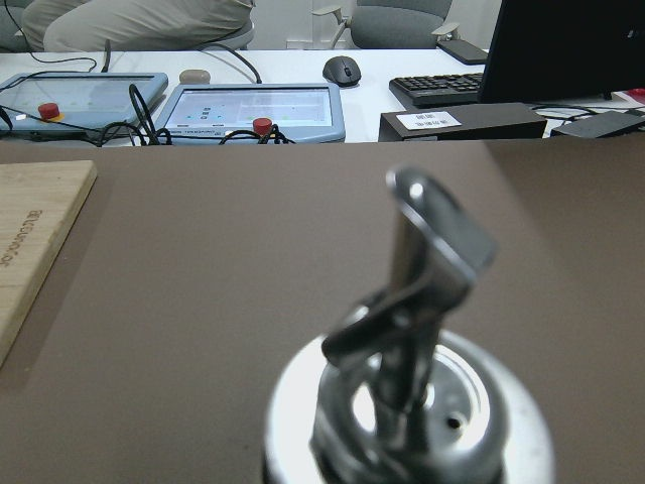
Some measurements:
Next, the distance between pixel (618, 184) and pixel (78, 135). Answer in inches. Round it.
Around 28 inches.
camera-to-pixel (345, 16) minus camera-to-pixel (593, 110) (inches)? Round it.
52 inches more distance.
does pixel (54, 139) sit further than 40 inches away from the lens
no
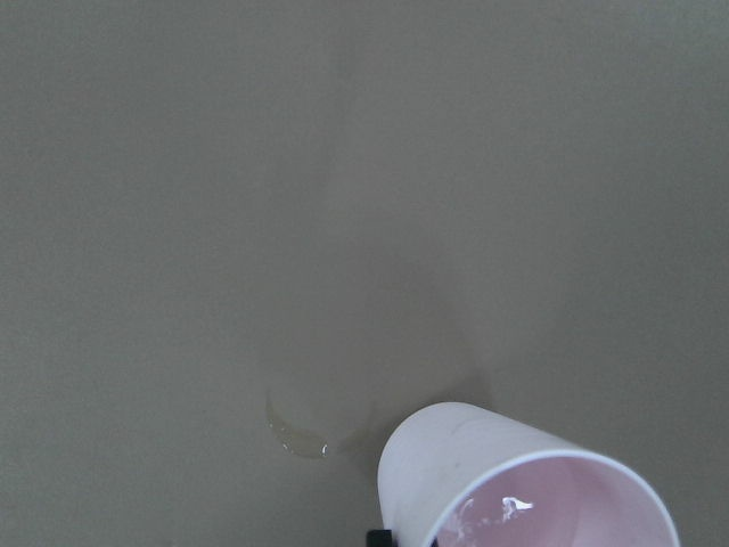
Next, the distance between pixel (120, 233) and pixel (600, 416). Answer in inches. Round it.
Around 8 inches.
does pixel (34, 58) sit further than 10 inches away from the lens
no
